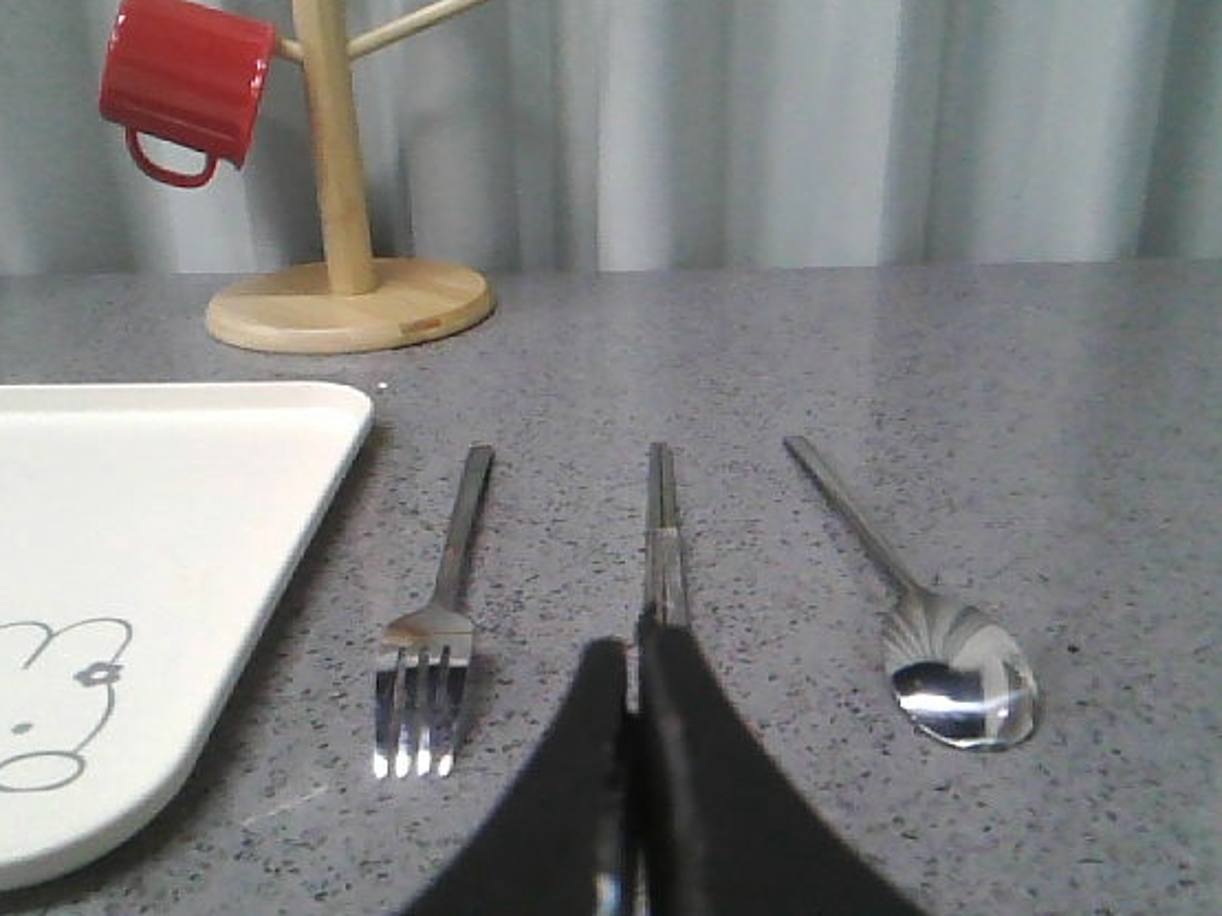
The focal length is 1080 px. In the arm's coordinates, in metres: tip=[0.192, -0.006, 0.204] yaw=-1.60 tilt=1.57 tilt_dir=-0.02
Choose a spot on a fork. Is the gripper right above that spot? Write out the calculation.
Fork: pixel (423, 646)
Where the gripper would land: below the picture
Error right in the picture ≈ -0.058 m
Error up in the picture ≈ 0.135 m
Picture right, in the arm's axes = (cos(yaw), sin(yaw)) = (cos(-1.60), sin(-1.60)) = (-0.029, -1.000)
Picture up, in the arm's axes = (-sin(yaw), cos(yaw)) = (1.000, -0.029)
Move = error right × picture right + error up × picture up = -0.058 × (-0.029, -1.000) + 0.135 × (1.000, -0.029) = (0.137, 0.054) m
Target = tip + move = (0.192, -0.006) + (0.137, 0.054) = (0.329, 0.048) m
Length of the move = √(0.137² + 0.054²) = 0.147 m
Lined up (within 0.02 m)? 0.147 ≥ 0.02, so no
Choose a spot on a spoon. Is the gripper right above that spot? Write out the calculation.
Spoon: pixel (963, 679)
Where the gripper would land: below the picture
Error right in the picture ≈ 0.075 m
Error up in the picture ≈ 0.131 m
Picture right, in the arm's axes = (cos(yaw), sin(yaw)) = (cos(-1.60), sin(-1.60)) = (-0.029, -1.000)
Picture up, in the arm's axes = (-sin(yaw), cos(yaw)) = (1.000, -0.029)
Move = error right × picture right + error up × picture up = 0.075 × (-0.029, -1.000) + 0.131 × (1.000, -0.029) = (0.129, -0.079) m
Target = tip + move = (0.192, -0.006) + (0.129, -0.079) = (0.321, -0.085) m
Length of the move = √(0.129² + (-0.079)²) = 0.151 m
Lined up (within 0.02 m)? 0.151 ≥ 0.02, so no
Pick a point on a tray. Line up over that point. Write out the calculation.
Tray: pixel (115, 529)
Where the gripper would land: below the picture
Error right in the picture ≈ -0.178 m
Error up in the picture ≈ 0.224 m
Picture right, in the arm's axes = (cos(yaw), sin(yaw)) = (cos(-1.60), sin(-1.60)) = (-0.029, -1.000)
Picture up, in the arm's axes = (-sin(yaw), cos(yaw)) = (1.000, -0.029)
Move = error right × picture right + error up × picture up = -0.178 × (-0.029, -1.000) + 0.224 × (1.000, -0.029) = (0.229, 0.172) m
Target = tip + move = (0.192, -0.006) + (0.229, 0.172) = (0.421, 0.166) m
Length of the move = √(0.229² + 0.172²) = 0.286 m
Lined up to begin with (within 0.02 m)? 0.286 ≥ 0.02, so no
